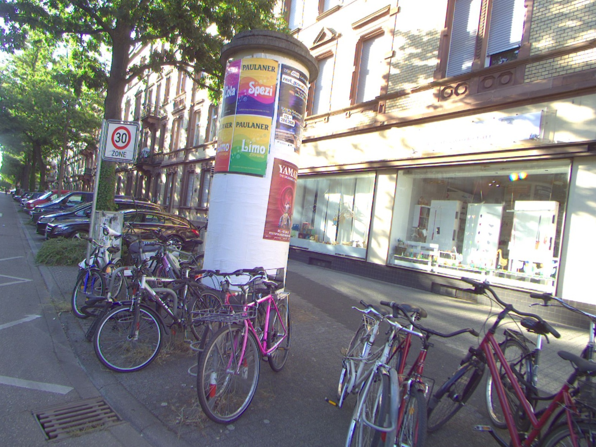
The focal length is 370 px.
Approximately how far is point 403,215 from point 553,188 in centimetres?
468

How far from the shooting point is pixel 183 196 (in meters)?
23.6

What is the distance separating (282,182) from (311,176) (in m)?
8.23

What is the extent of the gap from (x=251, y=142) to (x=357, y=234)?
24.9 ft

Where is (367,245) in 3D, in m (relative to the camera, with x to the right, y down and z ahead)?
(2.17, 0.68, 11.71)

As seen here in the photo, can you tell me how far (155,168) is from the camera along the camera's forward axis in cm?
2849

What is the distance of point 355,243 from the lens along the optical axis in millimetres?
12452

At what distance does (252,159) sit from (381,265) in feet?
21.6

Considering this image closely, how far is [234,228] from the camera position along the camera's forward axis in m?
5.51

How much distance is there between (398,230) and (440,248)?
1.25 meters

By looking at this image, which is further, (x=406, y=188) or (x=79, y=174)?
(x=79, y=174)

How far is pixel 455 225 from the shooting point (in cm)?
1025

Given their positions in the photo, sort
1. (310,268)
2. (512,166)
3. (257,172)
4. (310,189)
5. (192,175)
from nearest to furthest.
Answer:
(257,172), (512,166), (310,268), (310,189), (192,175)

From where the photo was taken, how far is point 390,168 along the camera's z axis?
1079 cm

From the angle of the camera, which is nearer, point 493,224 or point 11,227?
point 493,224

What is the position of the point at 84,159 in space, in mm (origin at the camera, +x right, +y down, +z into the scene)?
(-32694, -9365, 54812)

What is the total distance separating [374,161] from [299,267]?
13.4ft

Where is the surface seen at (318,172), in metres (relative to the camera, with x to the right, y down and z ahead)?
(0.71, -1.75, 13.15)

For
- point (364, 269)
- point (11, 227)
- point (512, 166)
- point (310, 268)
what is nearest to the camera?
point (512, 166)

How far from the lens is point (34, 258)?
28.7ft

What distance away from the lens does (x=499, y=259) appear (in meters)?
10.5

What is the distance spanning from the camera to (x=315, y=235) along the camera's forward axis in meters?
13.7
